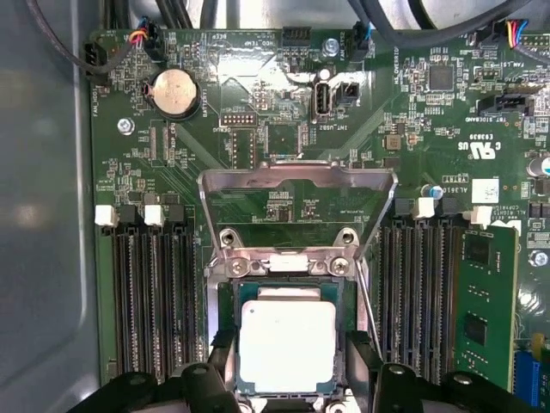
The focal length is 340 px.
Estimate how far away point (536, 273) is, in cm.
16.3
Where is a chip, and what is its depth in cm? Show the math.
Pixel: (442, 77)
Endpoints: (441, 65), (441, 90)
Span in the image = 90 − 65 = 25 px
Actual span ≈ 1.1 cm
Depth = focal length × actual span ÷ span in the image = 340 × 1.1 ÷ 25 = 15.0 cm
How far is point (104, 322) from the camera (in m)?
0.159
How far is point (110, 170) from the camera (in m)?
0.157
